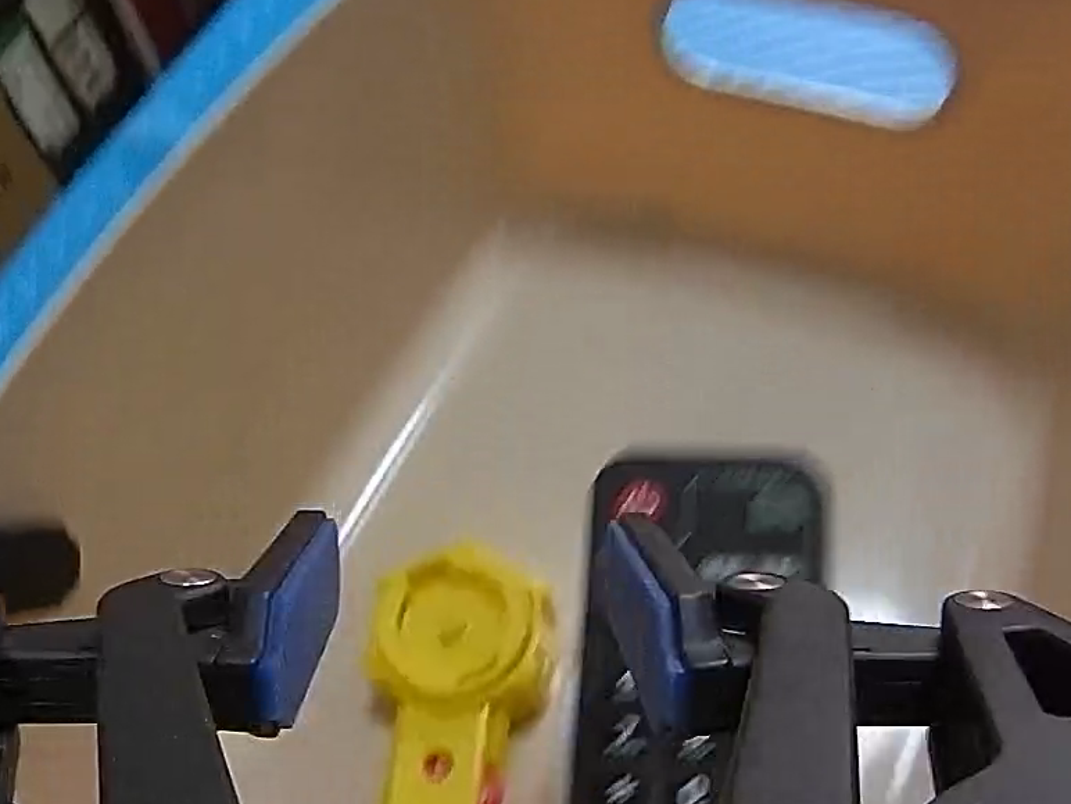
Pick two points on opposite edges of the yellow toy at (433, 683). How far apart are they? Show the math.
Real span: about 4.3 cm
Opposite edges: (368, 683), (552, 683)
Span in pixels = 552 - 368 = 184 px
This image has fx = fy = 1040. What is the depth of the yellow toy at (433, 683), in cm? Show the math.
Distance = focal length * real span / span in pixels = 1040 * 4.3 / 184 = 24.3 cm
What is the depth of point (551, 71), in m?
0.298
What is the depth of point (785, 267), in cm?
30.7
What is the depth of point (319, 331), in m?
0.267
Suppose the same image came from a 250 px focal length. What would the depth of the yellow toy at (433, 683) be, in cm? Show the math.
Distance = focal length * real span / span in pixels = 250 * 4.3 / 184 = 5.8 cm
